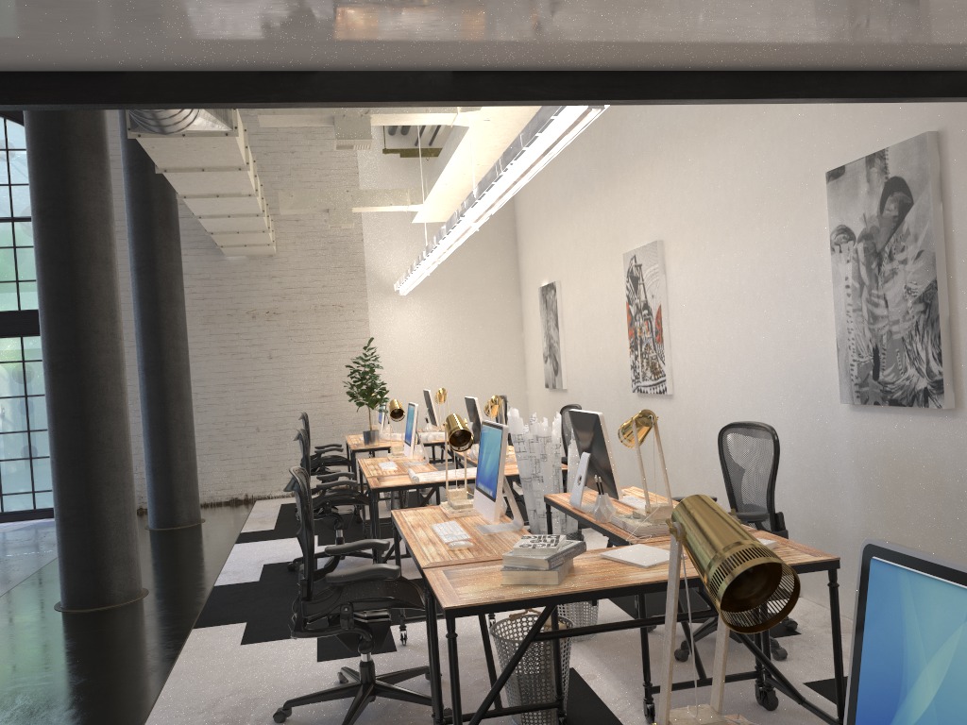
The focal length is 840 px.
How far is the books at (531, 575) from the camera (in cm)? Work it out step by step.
Endpoints: (501, 574), (573, 565)
Physical size: about 25.2 cm
Size in the image = sqrt((573 - 501)^2 + (574 - 565)^2) = 73 px
Depth = focal length * physical size / size in the image = 840 * 25.2 / 73 = 290.0 cm
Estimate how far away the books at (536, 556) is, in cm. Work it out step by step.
Endpoints: (503, 562), (586, 550)
Physical size: about 29.5 cm
Size in the image = sqrt((586 - 503)^2 + (562 - 550)^2) = 84 px
Depth = focal length * physical size / size in the image = 840 * 29.5 / 84 = 295.0 cm
